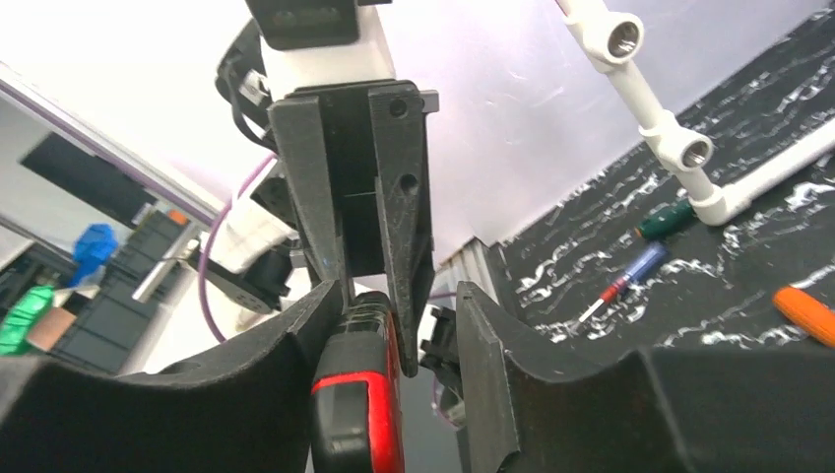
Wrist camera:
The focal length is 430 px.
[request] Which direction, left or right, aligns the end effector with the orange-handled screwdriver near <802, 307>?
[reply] right
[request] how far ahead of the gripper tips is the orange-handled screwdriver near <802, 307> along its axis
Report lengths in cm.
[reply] roughly 11.4cm
